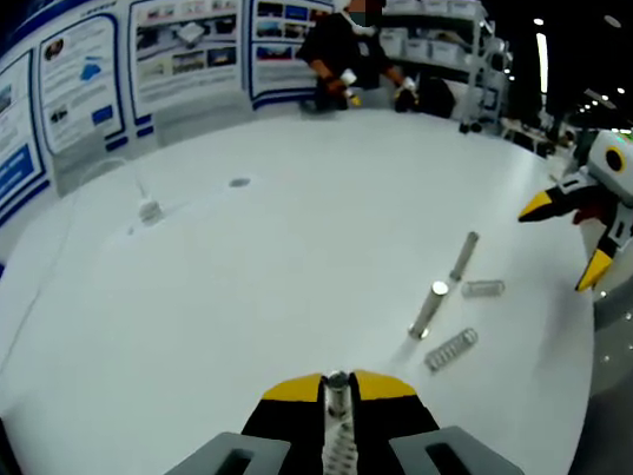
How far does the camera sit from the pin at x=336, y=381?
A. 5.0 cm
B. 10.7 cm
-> B.
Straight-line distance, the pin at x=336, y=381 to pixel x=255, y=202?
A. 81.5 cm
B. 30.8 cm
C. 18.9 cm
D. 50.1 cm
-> B.
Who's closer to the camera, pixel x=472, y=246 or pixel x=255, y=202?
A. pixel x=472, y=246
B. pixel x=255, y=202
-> A.
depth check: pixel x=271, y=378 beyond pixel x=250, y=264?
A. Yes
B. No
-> B.
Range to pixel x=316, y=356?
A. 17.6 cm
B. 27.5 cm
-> A.
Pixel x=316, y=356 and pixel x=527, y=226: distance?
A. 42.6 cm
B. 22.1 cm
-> A.
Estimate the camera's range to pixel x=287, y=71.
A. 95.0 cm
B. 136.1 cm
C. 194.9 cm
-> C.
